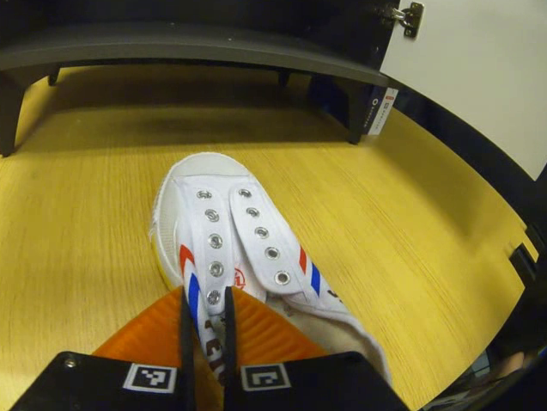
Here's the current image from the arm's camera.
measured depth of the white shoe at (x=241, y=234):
163 mm
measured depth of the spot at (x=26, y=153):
187 mm
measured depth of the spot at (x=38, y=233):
144 mm
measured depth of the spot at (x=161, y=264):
147 mm
